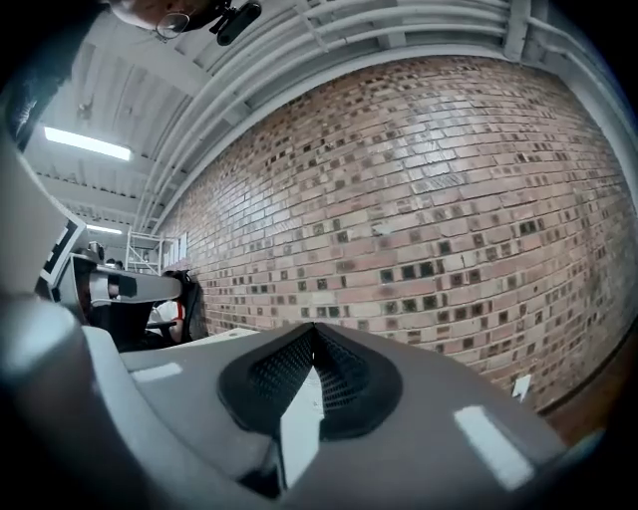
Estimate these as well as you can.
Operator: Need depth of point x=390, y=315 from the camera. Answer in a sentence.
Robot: The estimated depth of point x=390, y=315 from the camera is 476 mm.
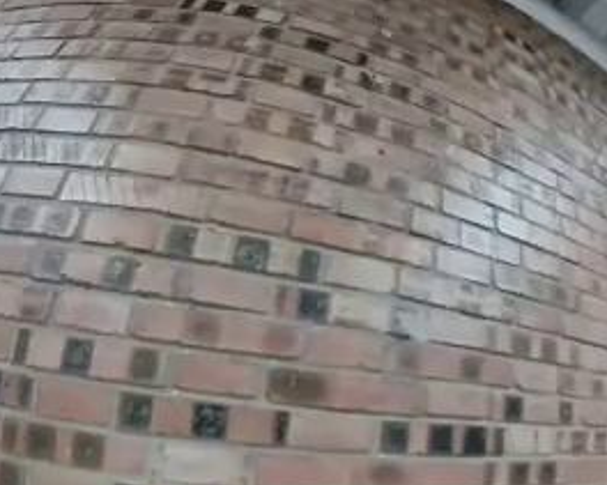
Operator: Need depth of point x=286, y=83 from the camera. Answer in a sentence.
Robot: The estimated depth of point x=286, y=83 from the camera is 651 mm.
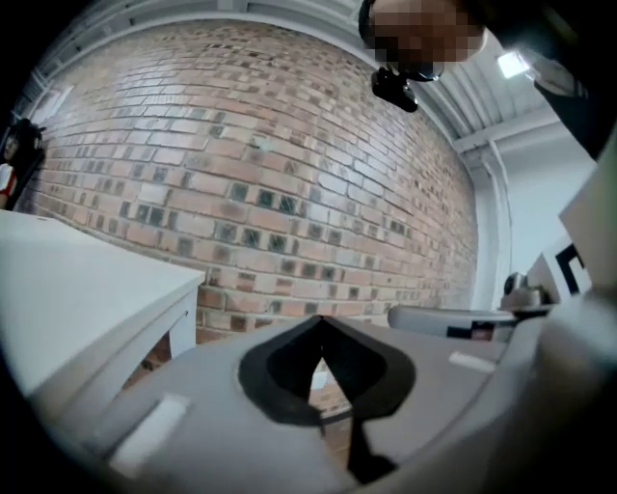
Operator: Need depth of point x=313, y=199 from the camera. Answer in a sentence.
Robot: The estimated depth of point x=313, y=199 from the camera is 435 mm.
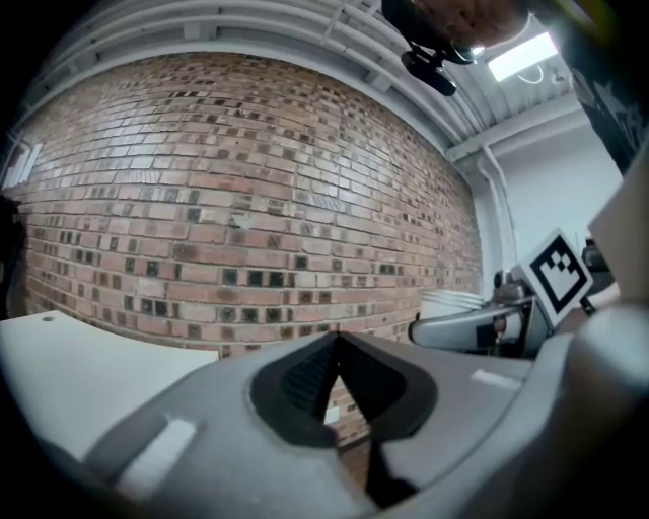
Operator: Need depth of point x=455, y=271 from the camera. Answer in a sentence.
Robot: The estimated depth of point x=455, y=271 from the camera is 1003 mm.
